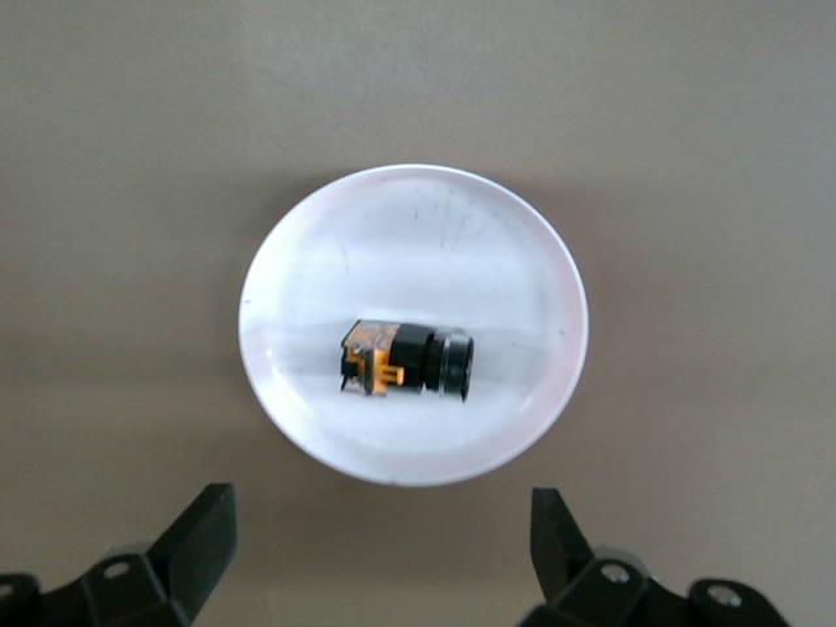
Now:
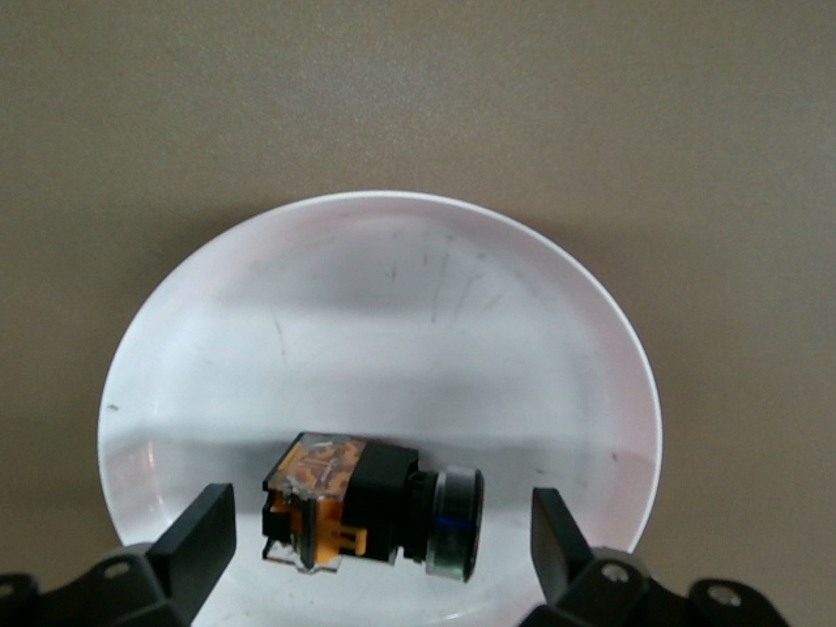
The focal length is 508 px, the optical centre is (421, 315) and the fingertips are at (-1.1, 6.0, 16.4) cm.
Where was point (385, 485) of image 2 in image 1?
[414, 343]
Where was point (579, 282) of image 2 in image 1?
[532, 218]
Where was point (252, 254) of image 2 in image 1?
[327, 206]
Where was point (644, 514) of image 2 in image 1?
[578, 366]
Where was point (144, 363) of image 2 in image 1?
[264, 274]
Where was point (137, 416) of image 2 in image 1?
[260, 308]
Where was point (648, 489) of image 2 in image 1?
[579, 353]
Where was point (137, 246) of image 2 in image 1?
[253, 200]
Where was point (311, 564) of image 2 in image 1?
[371, 391]
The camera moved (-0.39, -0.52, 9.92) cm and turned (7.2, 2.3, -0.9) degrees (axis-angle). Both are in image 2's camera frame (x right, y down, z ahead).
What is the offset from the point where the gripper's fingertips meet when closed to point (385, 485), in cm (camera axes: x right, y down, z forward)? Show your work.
Same point in image 1: (414, 343)
Lens distortion: small
Corrected for the turn = (414, 343) rotated by (-7.2, -2.3, 0.9) degrees = (392, 408)
Parallax in y = 408 − 485 = -77 px
Pixels from centre = 408 − 315 = 93 px
Depth = (focal length × move down − pixels from centre × move ahead) / parallax = (508 × (-0.52) − 93 × 9.92) / (-77) = (-264.16 − 922.56) / (-77) = -1186.72 / (-77) = 15.4 cm
Right of the camera = (x − centre x) × depth / focal length = (385 − 421) × 15.4 / 508 = -1.1 cm
Down from the camera = (y − centre y) × depth / focal length = (485 − 315) × 15.4 / 508 = 5.2 cm
Offset = (right, down, depth) − fingertips = (-1.1, 5.2, 15.4) − (-1.1, 6.0, 16.4) = (0.0, -0.8, -1.0) cm
Between the fingers? yes
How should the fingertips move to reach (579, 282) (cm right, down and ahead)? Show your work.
Same point in image 1: (532, 218)
Lens distortion: small
Corrected for the turn = (532, 218) rotated by (-7.2, -2.3, 0.9) degrees = (510, 285)
Parallax in x = 510 − 579 = -69 px
Pixels from centre = 510 − 421 = 89 px
Depth = (focal length × move right − pixels from centre × move ahead) / parallax = (508 × (-0.39) − 89 × 9.92) / (-69) = (-198.12 − 882.88) / (-69) = -1081 / (-69) = 15.7 cm
Right of the camera = (x − centre x) × depth / focal length = (579 − 421) × 15.7 / 508 = 4.9 cm
Down from the camera = (y − centre y) × depth / focal length = (282 − 315) × 15.7 / 508 = -1.0 cm
Offset = (right, down, depth) − fingertips = (4.9, -1.0, 15.7) − (-1.1, 6.0, 16.4) = (6.0, -7.0, -0.7) cm
Between the fingers? no
